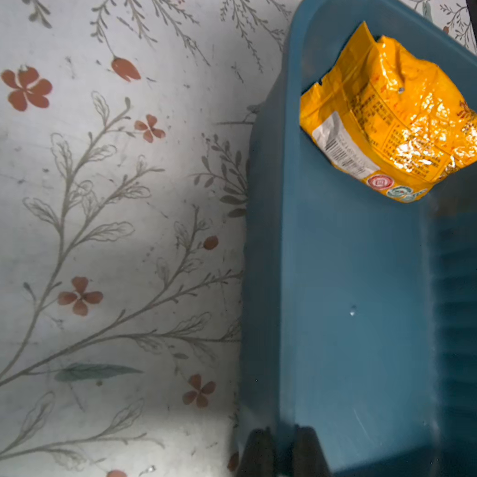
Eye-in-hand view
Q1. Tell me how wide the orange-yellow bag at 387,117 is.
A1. About 8.5 cm, judging by the image.

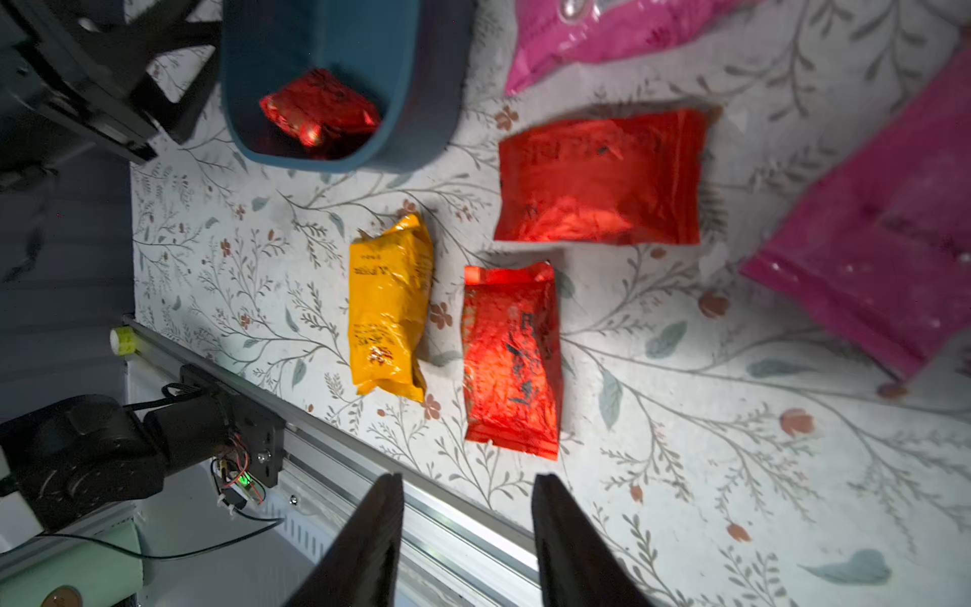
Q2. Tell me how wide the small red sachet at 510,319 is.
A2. About 5.4 cm, judging by the image.

